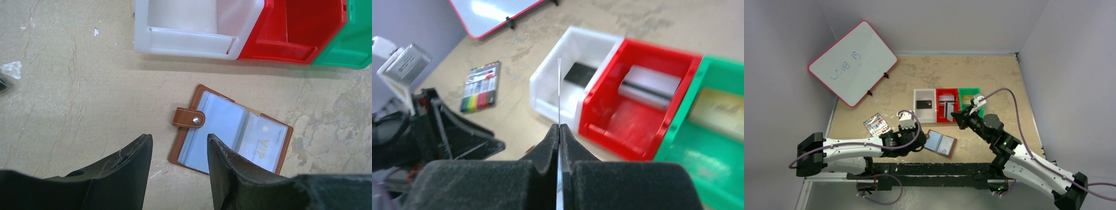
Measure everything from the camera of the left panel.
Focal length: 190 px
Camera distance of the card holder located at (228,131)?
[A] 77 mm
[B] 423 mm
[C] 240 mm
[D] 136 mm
[C] 240 mm
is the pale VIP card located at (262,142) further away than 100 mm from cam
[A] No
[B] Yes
[B] Yes
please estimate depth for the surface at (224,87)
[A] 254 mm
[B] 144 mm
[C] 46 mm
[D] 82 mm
[A] 254 mm
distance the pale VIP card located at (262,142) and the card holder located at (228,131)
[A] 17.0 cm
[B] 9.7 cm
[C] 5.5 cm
[C] 5.5 cm
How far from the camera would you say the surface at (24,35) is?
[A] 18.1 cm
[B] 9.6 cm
[A] 18.1 cm
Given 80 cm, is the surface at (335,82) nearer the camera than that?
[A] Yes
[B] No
[A] Yes
